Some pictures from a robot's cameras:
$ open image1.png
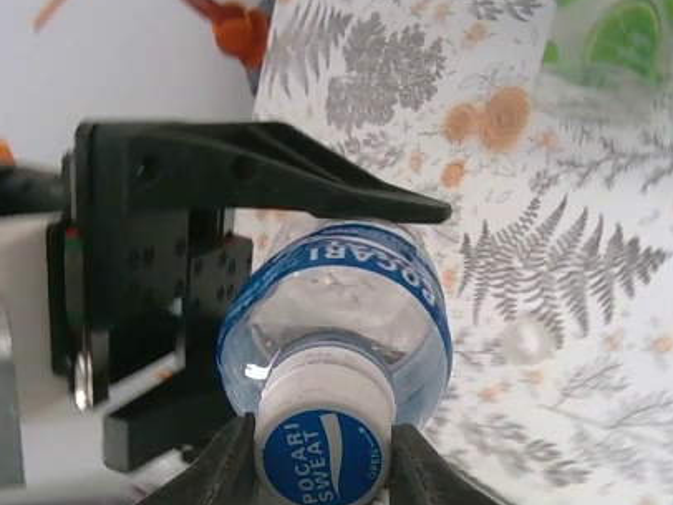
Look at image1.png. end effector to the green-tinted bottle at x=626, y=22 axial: 27.4 cm
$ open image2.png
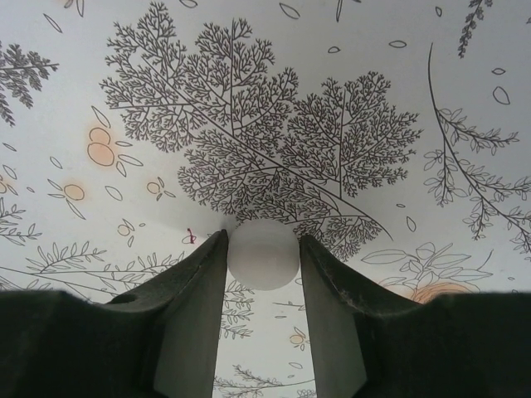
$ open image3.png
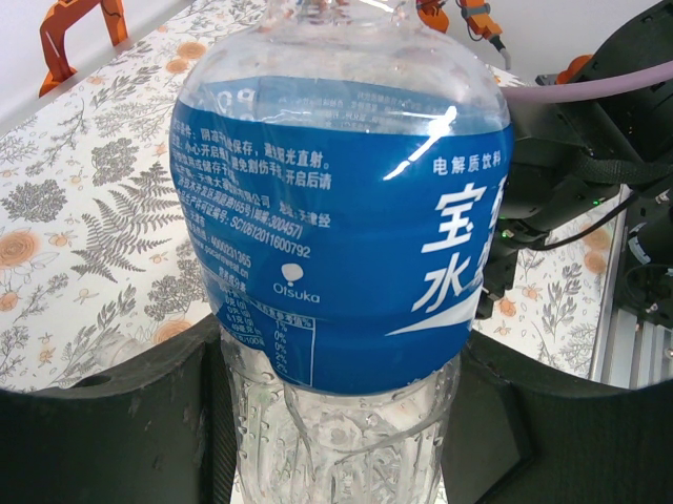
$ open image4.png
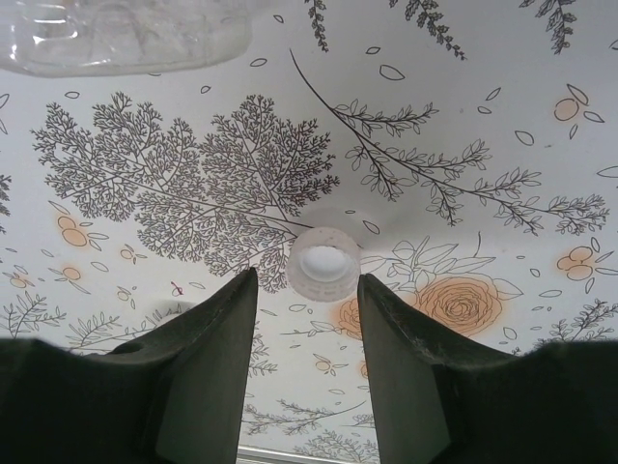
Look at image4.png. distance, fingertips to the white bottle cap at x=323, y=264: 1.2 cm
